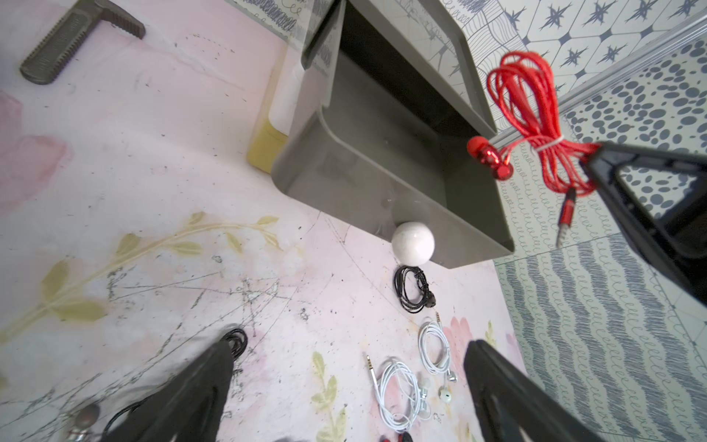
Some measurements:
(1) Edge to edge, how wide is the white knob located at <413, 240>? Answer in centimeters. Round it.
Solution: 3 centimeters
